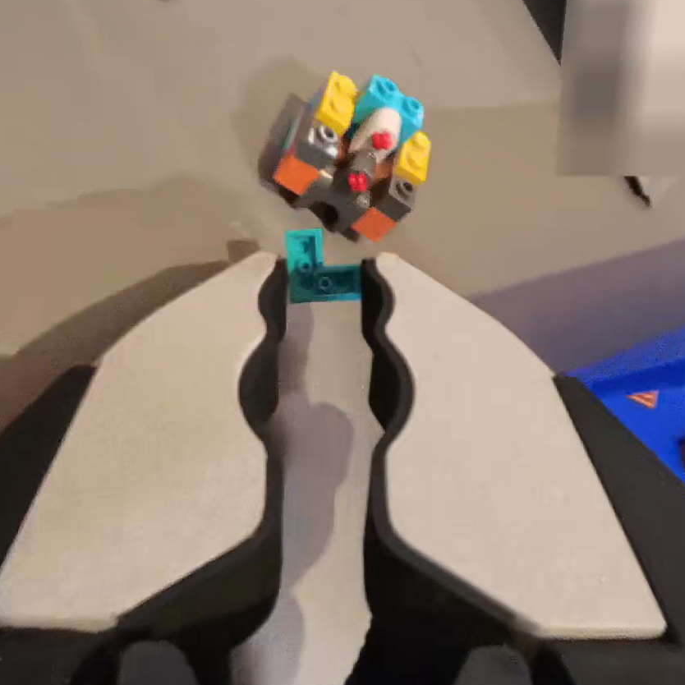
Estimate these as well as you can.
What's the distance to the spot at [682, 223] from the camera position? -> 25.8cm
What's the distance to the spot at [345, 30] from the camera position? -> 18.8cm
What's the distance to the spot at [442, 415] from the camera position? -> 9.0cm
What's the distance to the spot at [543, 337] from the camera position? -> 21.1cm
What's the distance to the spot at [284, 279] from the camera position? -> 12.6cm
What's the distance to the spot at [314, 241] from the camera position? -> 14.2cm
